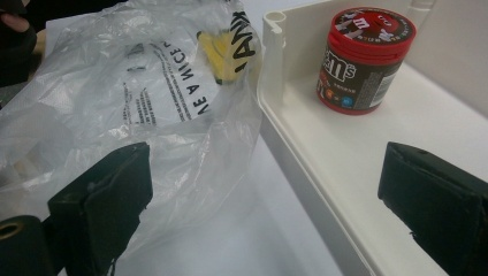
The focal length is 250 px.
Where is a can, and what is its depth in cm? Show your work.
Position in the image: (372, 33)
Edge pixels: (327, 44), (394, 75)
Size in the image = √((394 − 327)² + (75 − 44)²) = 74 px
Physical size ≈ 6.0 cm
Depth = focal length × physical size ÷ size in the image = 250 × 6.0 ÷ 74 = 20.3 cm
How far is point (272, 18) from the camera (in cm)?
20.9
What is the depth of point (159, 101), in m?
0.259
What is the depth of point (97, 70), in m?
0.247
